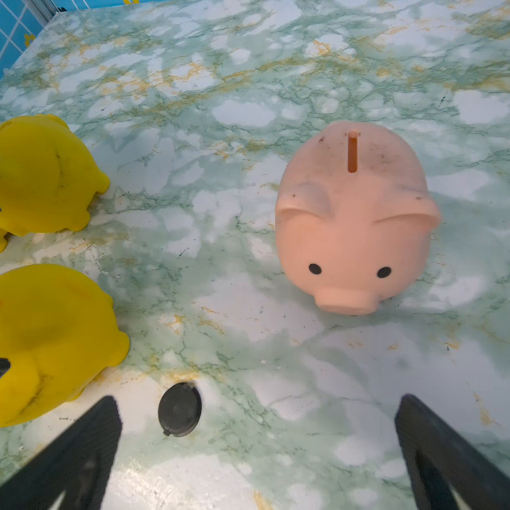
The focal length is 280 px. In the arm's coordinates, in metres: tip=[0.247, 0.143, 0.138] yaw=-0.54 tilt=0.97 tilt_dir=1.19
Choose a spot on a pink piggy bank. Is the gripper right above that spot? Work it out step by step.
Pink piggy bank: pixel (352, 212)
Going straight down, the gripper lands at: (290, 412)
Error right in the picture ≈ 0.046 m
Error up in the picture ≈ 0.086 m
Picture right, in the arm's axes = (cos(yaw), sin(yaw)) = (cos(-0.54), sin(-0.54)) = (0.858, -0.514)
Picture up, in the arm's axes = (-sin(yaw), cos(yaw)) = (0.514, 0.858)
Move = error right · picture right + error up · picture up = 0.046 · (0.858, -0.514) + 0.086 · (0.514, 0.858) = (0.084, 0.050) m
Target = tip + move = (0.247, 0.143) + (0.084, 0.050) = (0.331, 0.193) m
Distance to move = √(0.084² + 0.050²) = 0.098 m
Lined up (within 0.02 m)? 0.098 ≥ 0.02, so no
